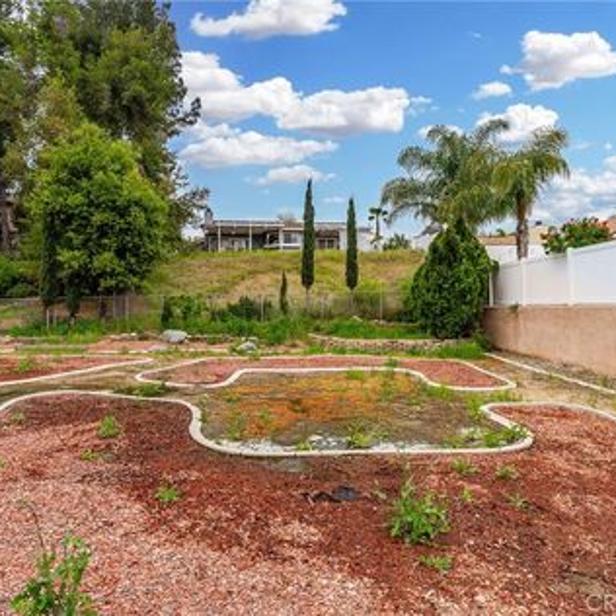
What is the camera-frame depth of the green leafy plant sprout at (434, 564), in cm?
336.9
